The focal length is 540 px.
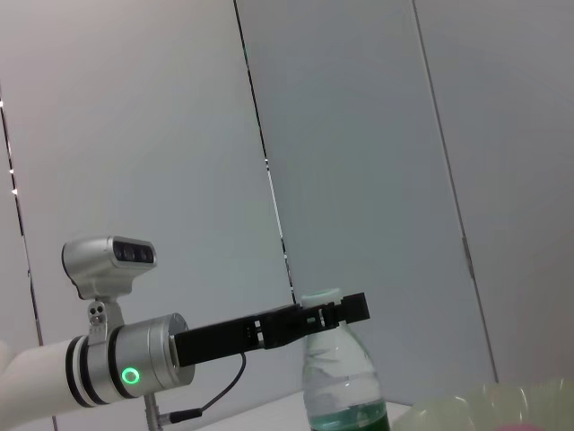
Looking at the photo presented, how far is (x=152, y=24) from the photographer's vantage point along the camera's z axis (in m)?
0.912

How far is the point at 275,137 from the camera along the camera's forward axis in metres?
0.946

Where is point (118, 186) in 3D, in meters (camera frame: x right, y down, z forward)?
(-0.268, -0.047, 0.839)

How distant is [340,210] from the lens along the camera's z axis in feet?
2.681

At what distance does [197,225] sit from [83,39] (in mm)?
337

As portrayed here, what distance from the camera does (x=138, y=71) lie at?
34.85 inches

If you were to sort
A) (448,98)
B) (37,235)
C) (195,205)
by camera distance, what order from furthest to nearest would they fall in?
1. (195,205)
2. (37,235)
3. (448,98)

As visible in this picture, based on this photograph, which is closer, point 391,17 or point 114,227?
point 391,17

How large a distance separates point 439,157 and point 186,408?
20.87 inches

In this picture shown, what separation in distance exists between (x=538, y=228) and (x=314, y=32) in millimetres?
451

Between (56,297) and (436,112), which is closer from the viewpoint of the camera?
(436,112)

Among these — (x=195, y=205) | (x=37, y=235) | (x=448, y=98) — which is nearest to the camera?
(x=448, y=98)

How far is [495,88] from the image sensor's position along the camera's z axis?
569 mm

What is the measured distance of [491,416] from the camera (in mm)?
544

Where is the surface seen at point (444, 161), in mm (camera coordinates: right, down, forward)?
(177, -65, 637)

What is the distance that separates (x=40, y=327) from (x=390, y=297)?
0.483 metres

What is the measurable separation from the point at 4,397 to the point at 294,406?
1.683 ft

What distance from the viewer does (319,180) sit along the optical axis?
853mm

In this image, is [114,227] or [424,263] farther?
[114,227]

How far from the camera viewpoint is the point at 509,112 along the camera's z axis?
1.829 ft

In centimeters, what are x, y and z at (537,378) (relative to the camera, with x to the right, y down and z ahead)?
(25.4, 16.8, 57.1)

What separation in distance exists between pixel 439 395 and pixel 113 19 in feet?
2.442

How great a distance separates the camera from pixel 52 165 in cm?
79.6
